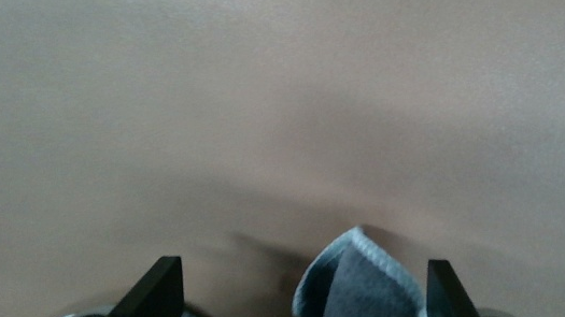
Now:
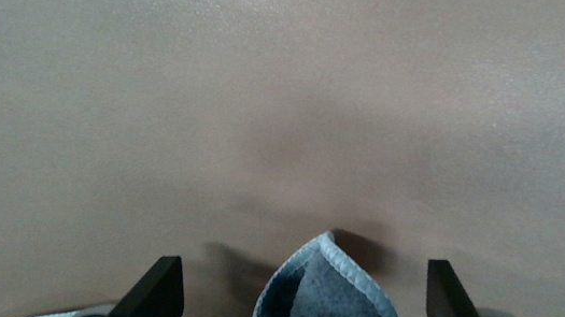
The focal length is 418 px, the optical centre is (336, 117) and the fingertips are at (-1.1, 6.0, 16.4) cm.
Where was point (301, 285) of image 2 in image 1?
[337, 274]
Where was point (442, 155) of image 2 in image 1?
[458, 156]
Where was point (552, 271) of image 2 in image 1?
[557, 257]
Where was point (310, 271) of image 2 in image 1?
[344, 261]
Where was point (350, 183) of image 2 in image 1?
[367, 178]
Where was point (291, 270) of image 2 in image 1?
[325, 261]
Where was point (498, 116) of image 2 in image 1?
[506, 120]
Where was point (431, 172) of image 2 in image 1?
[447, 172]
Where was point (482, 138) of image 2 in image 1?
[492, 139]
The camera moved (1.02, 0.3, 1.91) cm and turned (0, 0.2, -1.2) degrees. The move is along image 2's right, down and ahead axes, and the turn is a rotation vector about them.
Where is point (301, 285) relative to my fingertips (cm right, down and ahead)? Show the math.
Same point in image 1: (337, 274)
Lens distortion: small
Corrected for the turn = (337, 274) rotated by (0, -0.2, 1.2) degrees = (332, 274)
Shift in x = 332 - 301 = 31 px
Pixels from centre = 332 - 336 = -4 px
Depth = (focal length × move right - pixels from centre × move ahead) / shift = (418 × 1.02 - (-4) × 1.91) / 31 = (426.36 - (-7.64)) / 31 = 434 / 31 = 14.0 cm
Right of the camera = (x - centre x) × depth / focal length = (301 - 336) × 14.0 / 418 = -1.2 cm
Down from the camera = (y - centre y) × depth / focal length = (285 - 117) × 14.0 / 418 = 5.6 cm
Offset = (right, down, depth) - fingertips = (-1.2, 5.6, 14.0) - (-1.1, 6.0, 16.4) = (-0.1, -0.4, -2.4) cm
Would closing now pinch that exact spot? yes
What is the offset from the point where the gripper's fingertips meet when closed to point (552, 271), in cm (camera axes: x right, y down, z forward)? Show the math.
Same point in image 1: (557, 257)
Lens distortion: small, but there's too little parallax to triangulate reliably
Estimated depth ≈ 16.8 cm
Right of the camera ≈ 8.8 cm
Down from the camera ≈ 6.3 cm
Offset = (right, down, depth) - fingertips = (8.8, 6.3, 16.8) - (-1.1, 6.0, 16.4) = (9.9, 0.3, 0.4) cm
Would closing now pinch that exact spot? no
